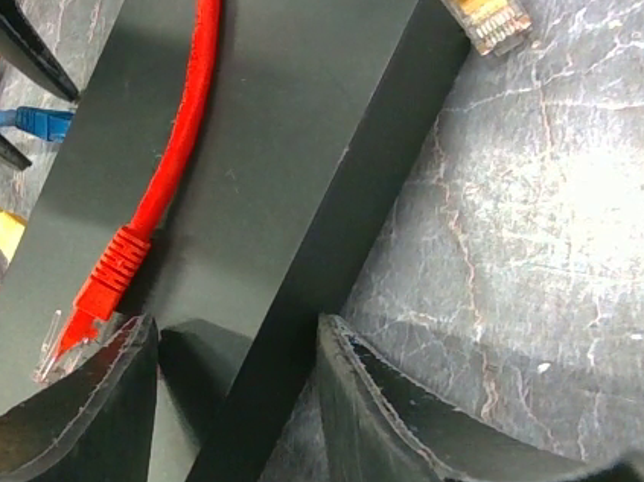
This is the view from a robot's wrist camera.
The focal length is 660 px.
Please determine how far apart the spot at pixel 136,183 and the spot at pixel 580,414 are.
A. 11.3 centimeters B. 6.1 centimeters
A. 11.3 centimeters
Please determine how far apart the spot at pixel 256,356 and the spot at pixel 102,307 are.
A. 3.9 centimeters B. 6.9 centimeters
A. 3.9 centimeters
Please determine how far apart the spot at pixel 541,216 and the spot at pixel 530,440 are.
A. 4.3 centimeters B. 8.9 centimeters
A. 4.3 centimeters
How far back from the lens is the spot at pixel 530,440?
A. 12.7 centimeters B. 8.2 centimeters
A. 12.7 centimeters
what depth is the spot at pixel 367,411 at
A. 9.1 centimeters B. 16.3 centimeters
A. 9.1 centimeters
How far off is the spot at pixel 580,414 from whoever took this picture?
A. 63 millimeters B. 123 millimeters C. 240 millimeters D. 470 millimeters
B. 123 millimeters
